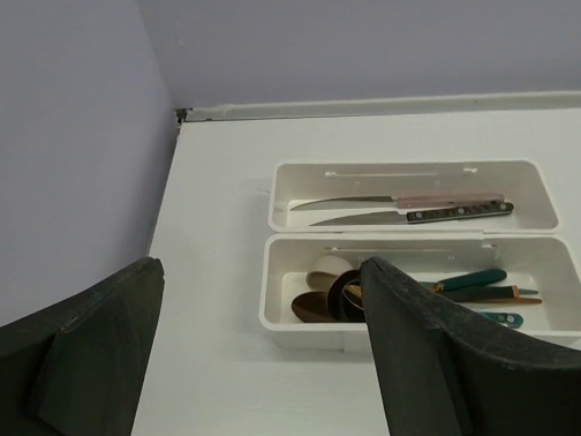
Which is nearer to us in this shot, point (x=412, y=231) or point (x=536, y=138)?
Point (x=412, y=231)
How far off is point (x=429, y=105) from whoever took this picture in inches? Round it.
About 25 inches
I'd like the distance from the camera to point (x=53, y=428). In inches, please. Round it.
About 3 inches
Relative to the camera, is point (x=265, y=405) nearer than point (x=304, y=72)? (yes/no)
Yes
how far away is point (x=266, y=102) from the camera in this shot
In inches, please. Round it.
About 26 inches
